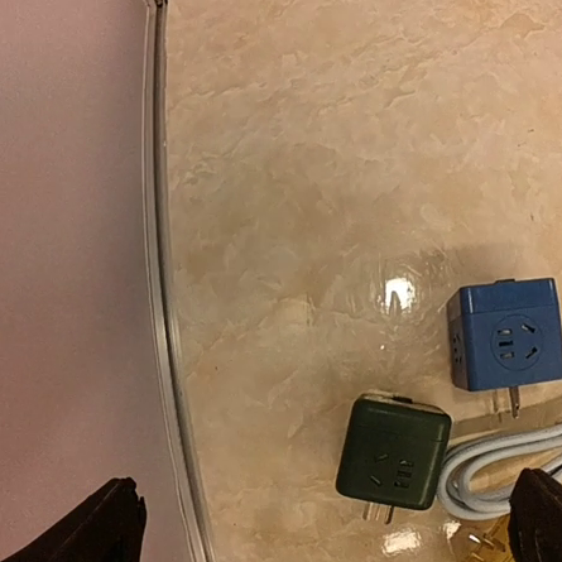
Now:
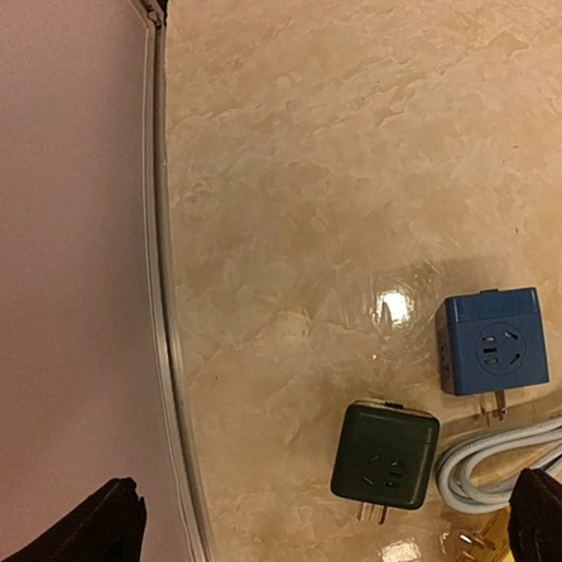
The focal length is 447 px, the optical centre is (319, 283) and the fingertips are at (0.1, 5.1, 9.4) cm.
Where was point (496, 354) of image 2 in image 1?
[512, 347]
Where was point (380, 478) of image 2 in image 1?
[388, 477]
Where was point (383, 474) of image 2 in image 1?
[391, 473]
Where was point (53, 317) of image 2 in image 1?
[48, 307]
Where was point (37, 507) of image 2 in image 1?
[33, 504]
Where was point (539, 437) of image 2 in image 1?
[545, 443]
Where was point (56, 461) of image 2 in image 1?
[55, 456]
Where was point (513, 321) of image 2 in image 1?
[530, 313]
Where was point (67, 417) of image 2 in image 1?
[64, 410]
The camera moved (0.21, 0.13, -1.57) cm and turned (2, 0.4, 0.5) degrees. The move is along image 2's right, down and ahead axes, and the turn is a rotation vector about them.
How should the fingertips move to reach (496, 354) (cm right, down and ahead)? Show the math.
In image 1: (512, 347)
Lens distortion: too large to triangulate
Depth ≈ 24.2 cm
Right of the camera ≈ 10.2 cm
Down from the camera ≈ 4.1 cm
Offset = (right, down, depth) − fingertips = (10.2, 4.1, 24.2) − (0.1, 5.1, 9.4) = (10.1, -1.0, 14.8) cm
If I closed now, would that point be between the fingertips? no
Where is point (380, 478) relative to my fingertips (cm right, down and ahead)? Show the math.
In image 1: (388, 477)
Lens distortion: large, but it mostly cancels out here
With the camera's turn undone = (388, 477) rotated by (-2, -0.4, -0.5) degrees = (388, 495)
Disparity in y = 495 − 478 = 17 px
Pixels from centre = 495 − 283 = 212 px
Depth = (focal length × move down − pixels from centre × move ahead) / disparity = (447 × 0.13 − 212 × (-1.57)) / 17 = (58.11 − (-332.84)) / 17 = 390.95 / 17 = 23.0 cm
Right of the camera ≈ 3.4 cm
Down from the camera ≈ 10.7 cm
Offset = (right, down, depth) − fingertips = (3.4, 10.7, 23.0) − (0.1, 5.1, 9.4) = (3.3, 5.6, 13.6) cm
If I closed now, would that point be between the fingertips? no
